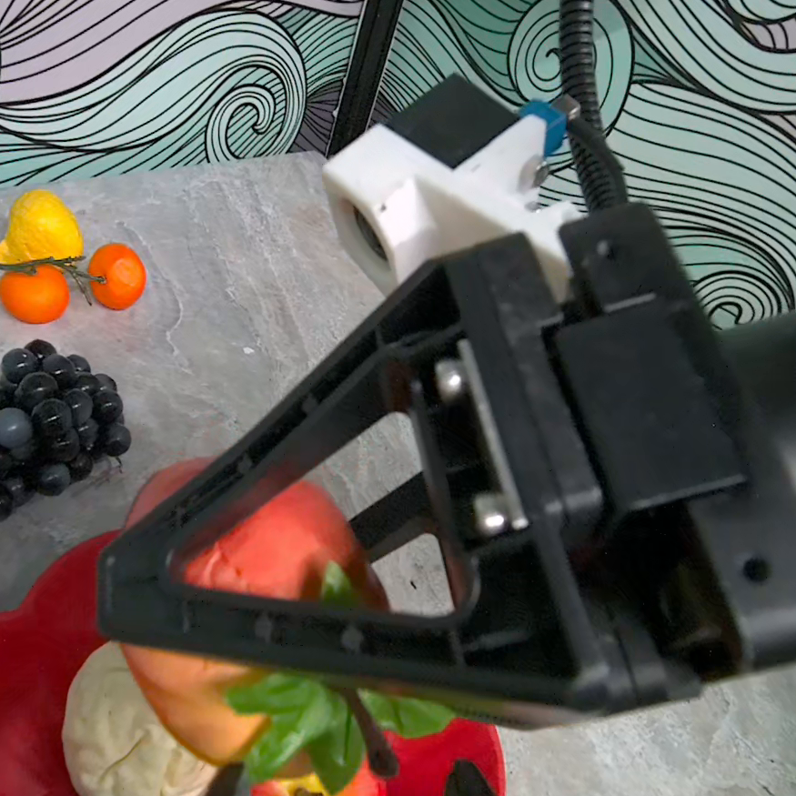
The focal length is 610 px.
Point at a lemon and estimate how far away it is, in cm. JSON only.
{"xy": [40, 219], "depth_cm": 43.0}
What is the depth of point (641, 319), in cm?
8.4
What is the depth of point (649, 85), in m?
0.576
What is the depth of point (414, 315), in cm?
9.8
